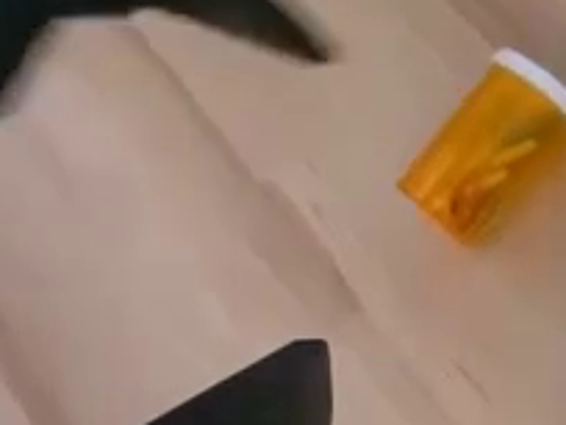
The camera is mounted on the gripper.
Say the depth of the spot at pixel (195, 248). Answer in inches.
Approximately 15.9in.

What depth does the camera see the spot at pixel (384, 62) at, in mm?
Approximately 395mm.

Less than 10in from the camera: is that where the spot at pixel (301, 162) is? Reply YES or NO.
NO.

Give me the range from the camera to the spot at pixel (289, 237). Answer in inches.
Approximately 15.2in.

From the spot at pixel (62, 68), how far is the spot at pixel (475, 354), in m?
Approximately 0.251m.

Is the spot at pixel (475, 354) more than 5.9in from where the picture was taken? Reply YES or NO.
YES.

